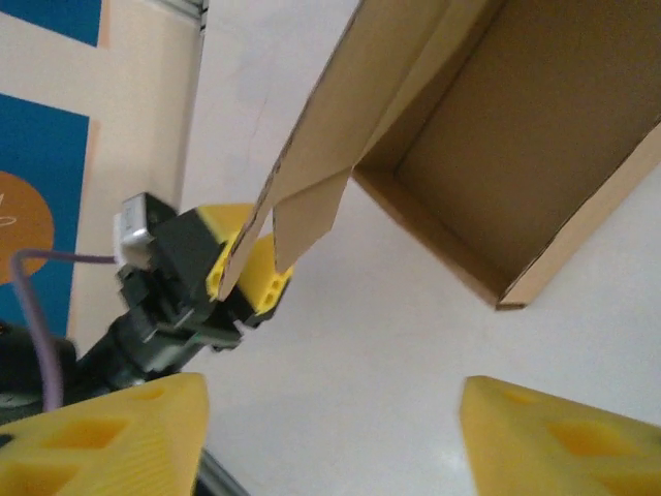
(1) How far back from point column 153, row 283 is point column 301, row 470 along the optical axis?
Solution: 6.5 in
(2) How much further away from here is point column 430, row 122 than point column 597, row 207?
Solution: 4.3 in
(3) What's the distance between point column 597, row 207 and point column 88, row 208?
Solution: 26.7 in
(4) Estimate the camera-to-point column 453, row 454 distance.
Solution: 12.0 in
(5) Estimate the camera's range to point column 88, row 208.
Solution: 25.3 in
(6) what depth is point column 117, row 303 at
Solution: 27.1 in
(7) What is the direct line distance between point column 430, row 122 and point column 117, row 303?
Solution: 23.6 in
